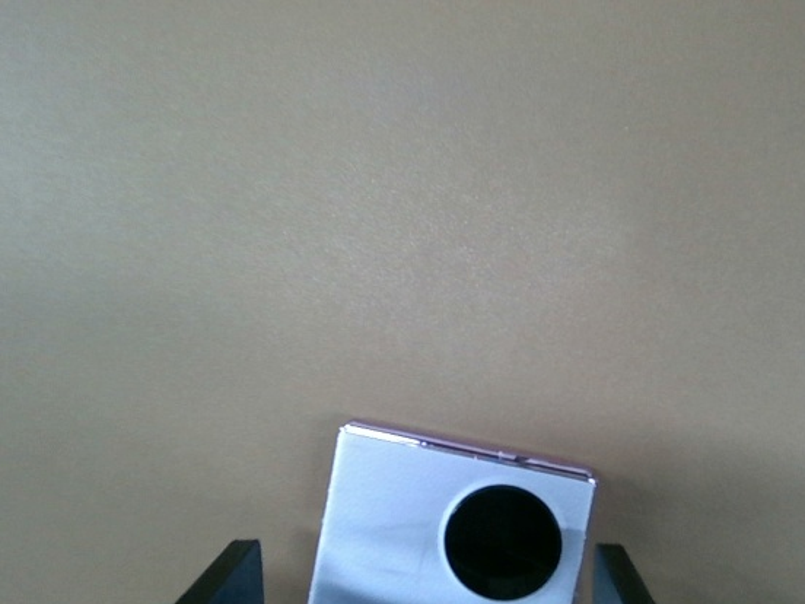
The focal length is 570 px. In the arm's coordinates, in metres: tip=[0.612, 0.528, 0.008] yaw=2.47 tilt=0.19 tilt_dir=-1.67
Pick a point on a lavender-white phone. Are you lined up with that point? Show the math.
Lavender-white phone: at (445, 577)
Going straight down, the gripper lands at: (433, 558)
Gap right in the picture ≈ 0.004 m
Gap up in the picture ≈ -0.005 m
Picture right, in the arm's axes = (cos(yaw), sin(yaw)) = (cos(2.47), sin(2.47)) = (-0.783, 0.622)
Picture up, in the arm's axes = (-sin(yaw), cos(yaw)) = (-0.622, -0.783)
Move = gap right × picture right + gap up × picture up = 0.004 × (-0.783, 0.622) + (-0.005) × (-0.622, -0.783) = (0.000, 0.006) m
New position = tip + move = (0.612, 0.528) + (0.000, 0.006) = (0.612, 0.534) m
Length of the move = √(0.000² + 0.006²) = 0.006 m
Lined up (within 0.02 m)? 0.006 < 0.02, so yes
